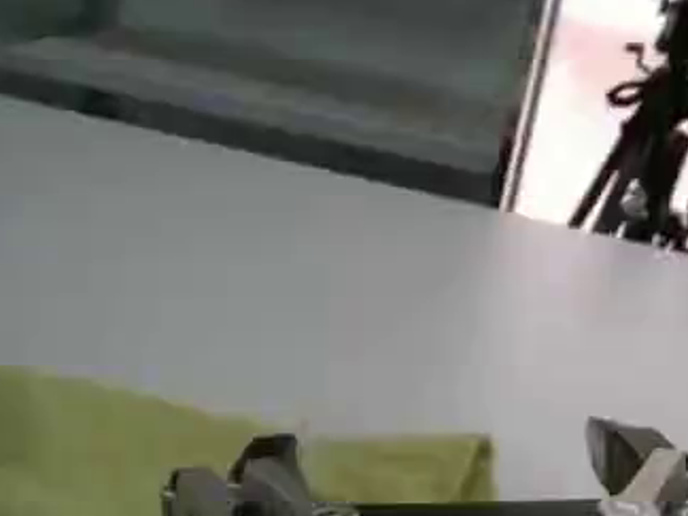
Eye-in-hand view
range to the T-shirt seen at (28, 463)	31.0 centimeters
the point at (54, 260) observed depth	48.7 centimeters
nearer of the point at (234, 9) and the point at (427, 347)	the point at (427, 347)
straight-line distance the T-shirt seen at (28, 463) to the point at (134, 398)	6.3 centimeters
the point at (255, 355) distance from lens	41.0 centimeters
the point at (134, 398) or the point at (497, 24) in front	the point at (134, 398)
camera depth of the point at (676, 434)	37.7 centimeters
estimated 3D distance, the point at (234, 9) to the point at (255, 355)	125.7 centimeters
